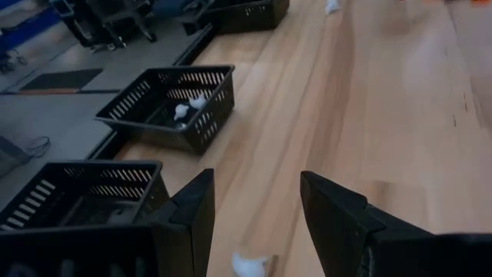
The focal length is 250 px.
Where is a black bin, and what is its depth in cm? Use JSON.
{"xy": [137, 114], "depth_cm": 34.9}
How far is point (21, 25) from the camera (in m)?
4.376
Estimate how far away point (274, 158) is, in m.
0.247
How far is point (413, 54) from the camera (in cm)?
29.5
